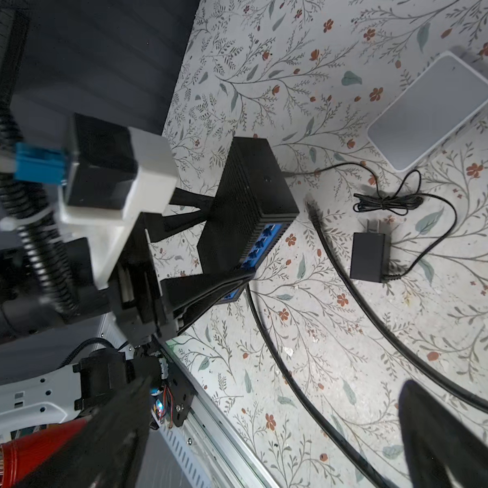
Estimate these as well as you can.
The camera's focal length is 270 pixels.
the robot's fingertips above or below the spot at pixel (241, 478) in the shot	above
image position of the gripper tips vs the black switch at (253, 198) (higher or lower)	lower
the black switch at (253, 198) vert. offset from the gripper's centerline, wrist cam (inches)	up 1.1
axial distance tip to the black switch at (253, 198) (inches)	4.3
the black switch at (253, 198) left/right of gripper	left
